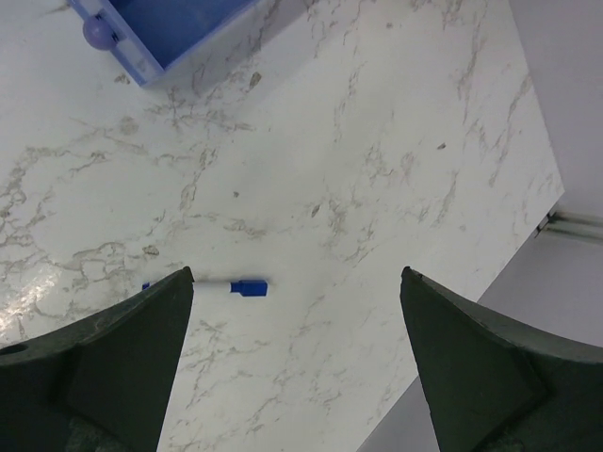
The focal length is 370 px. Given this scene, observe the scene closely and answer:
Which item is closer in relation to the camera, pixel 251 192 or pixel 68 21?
pixel 68 21

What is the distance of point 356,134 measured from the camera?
359 mm

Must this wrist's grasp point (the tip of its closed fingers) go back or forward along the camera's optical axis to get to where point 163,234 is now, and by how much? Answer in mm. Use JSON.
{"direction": "forward", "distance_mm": 144}

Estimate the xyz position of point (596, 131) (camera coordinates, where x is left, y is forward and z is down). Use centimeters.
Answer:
(-37.4, 45.9, -12.0)

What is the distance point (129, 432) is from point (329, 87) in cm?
31.1

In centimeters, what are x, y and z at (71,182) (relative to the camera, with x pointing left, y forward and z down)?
(16.0, 25.6, -3.1)

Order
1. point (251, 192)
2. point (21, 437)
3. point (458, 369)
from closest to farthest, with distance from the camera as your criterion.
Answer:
point (21, 437)
point (458, 369)
point (251, 192)

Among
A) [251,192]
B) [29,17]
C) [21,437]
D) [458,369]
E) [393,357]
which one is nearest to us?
[21,437]

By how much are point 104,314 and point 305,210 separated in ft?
0.857

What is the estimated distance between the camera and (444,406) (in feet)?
0.344

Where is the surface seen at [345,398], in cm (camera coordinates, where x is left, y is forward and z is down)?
(-5.2, 42.2, 19.8)

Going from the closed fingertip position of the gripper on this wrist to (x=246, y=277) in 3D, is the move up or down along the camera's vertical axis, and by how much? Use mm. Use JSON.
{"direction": "down", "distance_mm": 25}

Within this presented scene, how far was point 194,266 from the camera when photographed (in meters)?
0.309

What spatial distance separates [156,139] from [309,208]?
5.77 inches

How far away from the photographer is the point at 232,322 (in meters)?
0.336

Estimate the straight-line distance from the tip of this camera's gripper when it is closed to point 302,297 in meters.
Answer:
0.223

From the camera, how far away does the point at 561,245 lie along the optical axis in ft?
1.875

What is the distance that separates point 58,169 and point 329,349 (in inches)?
11.78

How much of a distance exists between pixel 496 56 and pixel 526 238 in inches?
10.24

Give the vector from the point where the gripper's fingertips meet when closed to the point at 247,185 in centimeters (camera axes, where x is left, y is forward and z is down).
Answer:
(4.3, 16.8, -5.7)

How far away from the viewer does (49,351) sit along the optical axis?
7.1 cm

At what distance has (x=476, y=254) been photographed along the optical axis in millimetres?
484

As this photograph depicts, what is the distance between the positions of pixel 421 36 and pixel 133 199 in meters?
0.320

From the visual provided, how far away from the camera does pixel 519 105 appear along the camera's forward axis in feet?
1.534

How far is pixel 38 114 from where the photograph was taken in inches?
9.46

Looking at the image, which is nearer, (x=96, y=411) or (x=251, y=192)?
(x=96, y=411)

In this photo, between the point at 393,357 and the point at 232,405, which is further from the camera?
the point at 393,357
